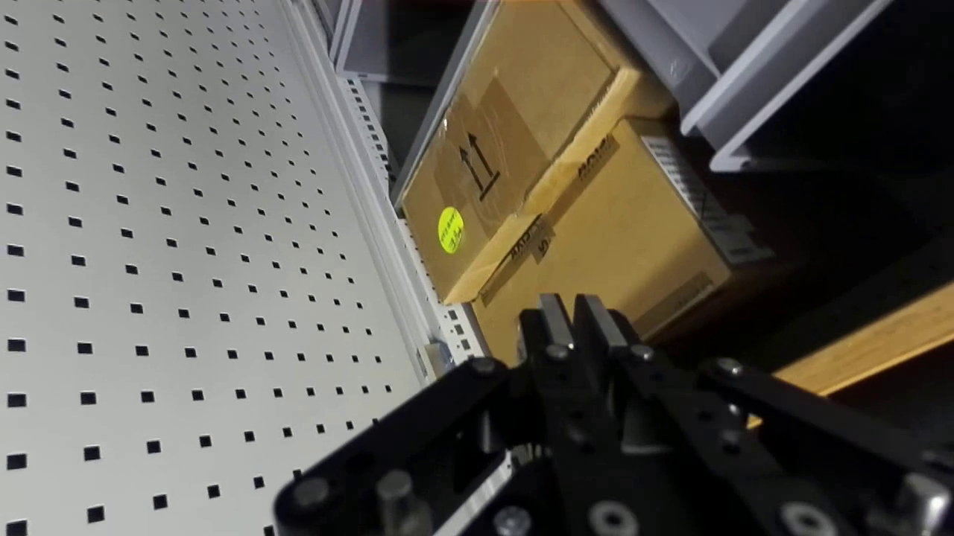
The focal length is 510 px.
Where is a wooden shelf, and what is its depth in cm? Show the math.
Location: (879, 345)
Edge pixels: (863, 327), (884, 370)
Size in the image = √((884 − 863)² + (370 − 327)²) = 48 px
Actual size ≈ 2.8 cm
Distance from the camera = focal length × actual size / size in the image = 510 × 2.8 / 48 = 29.8 cm
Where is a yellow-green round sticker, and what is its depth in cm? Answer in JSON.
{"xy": [452, 231], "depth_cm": 71.9}
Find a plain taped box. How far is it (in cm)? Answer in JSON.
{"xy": [604, 238], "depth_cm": 55.7}
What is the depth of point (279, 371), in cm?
48.7
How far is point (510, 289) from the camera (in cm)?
70.2
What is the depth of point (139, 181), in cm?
48.9
